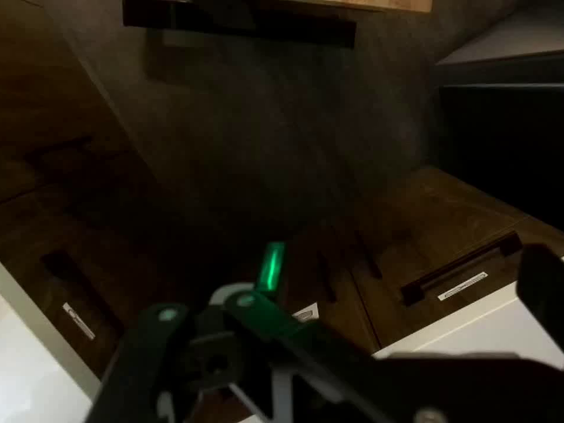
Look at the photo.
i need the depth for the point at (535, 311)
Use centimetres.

approximately 14.0 centimetres

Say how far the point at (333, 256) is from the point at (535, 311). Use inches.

approximately 37.1 inches

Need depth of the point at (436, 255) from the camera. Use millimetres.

approximately 815 millimetres

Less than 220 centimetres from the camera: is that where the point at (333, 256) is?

yes

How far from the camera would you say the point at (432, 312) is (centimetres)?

approximately 67.8 centimetres

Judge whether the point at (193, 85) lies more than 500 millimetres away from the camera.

yes

